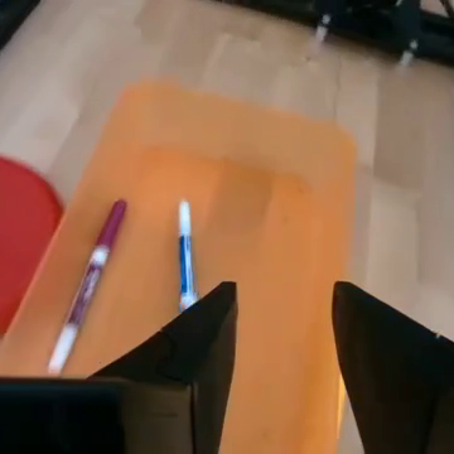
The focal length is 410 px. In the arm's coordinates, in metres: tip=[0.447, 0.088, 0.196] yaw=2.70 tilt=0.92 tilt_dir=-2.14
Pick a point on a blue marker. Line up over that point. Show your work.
Blue marker: at (184, 252)
Spot straight below the gripper: (215, 412)
Gap right in the picture ≈ -0.029 m
Gap up in the picture ≈ 0.112 m
Picture right, in the arm's axes = (cos(yaw), sin(yaw)) = (cos(2.70), sin(2.70)) = (-0.904, 0.427)
Picture up, in the arm's axes = (-sin(yaw), cos(yaw)) = (-0.427, -0.904)
Move = gap right × picture right + gap up × picture up = -0.029 × (-0.904, 0.427) + 0.112 × (-0.427, -0.904) = (-0.022, -0.114) m
Goal = tip + move = (0.447, 0.088) + (-0.022, -0.114) = (0.425, -0.026) m
Distance to move = √((-0.022)² + (-0.114)²) = 0.116 m
Already lined up (within 0.02 m)? 0.116 ≥ 0.02, so no
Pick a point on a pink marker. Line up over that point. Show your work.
Pink marker: at (91, 284)
Spot straight below the gripper: (215, 412)
Gap right in the picture ≈ -0.093 m
Gap up in the picture ≈ 0.081 m
Picture right, in the arm's axes = (cos(yaw), sin(yaw)) = (cos(2.70), sin(2.70)) = (-0.904, 0.427)
Picture up, in the arm's axes = (-sin(yaw), cos(yaw)) = (-0.427, -0.904)
Move = gap right × picture right + gap up × picture up = -0.093 × (-0.904, 0.427) + 0.081 × (-0.427, -0.904) = (0.049, -0.113) m
Goal = tip + move = (0.447, 0.088) + (0.049, -0.113) = (0.496, -0.025) m
Distance to move = √(0.049² + (-0.113)²) = 0.123 m
Already lined up (within 0.02 m)? 0.123 ≥ 0.02, so no
